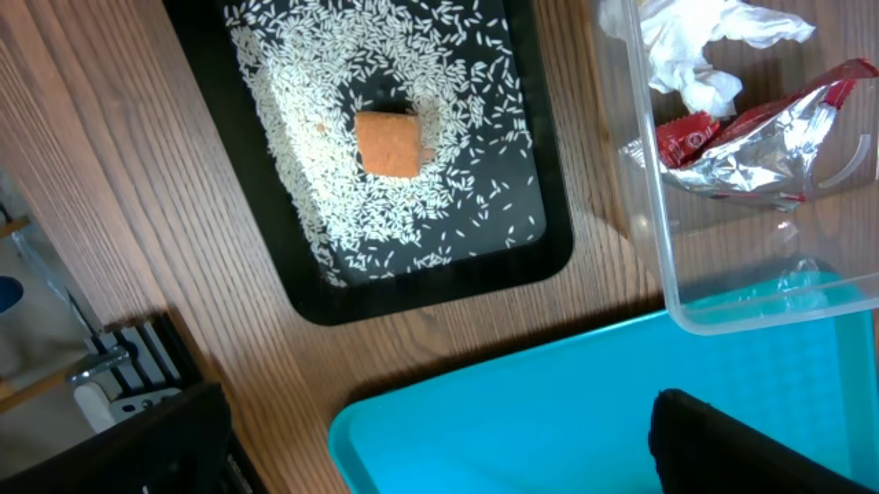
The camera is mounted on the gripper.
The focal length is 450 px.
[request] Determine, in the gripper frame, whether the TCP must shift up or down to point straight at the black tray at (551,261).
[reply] Down
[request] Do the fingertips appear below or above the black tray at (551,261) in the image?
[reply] Below
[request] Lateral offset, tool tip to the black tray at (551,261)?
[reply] 72 mm right
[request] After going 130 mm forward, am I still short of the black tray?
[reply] Yes
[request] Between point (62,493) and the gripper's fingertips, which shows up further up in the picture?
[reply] The gripper's fingertips
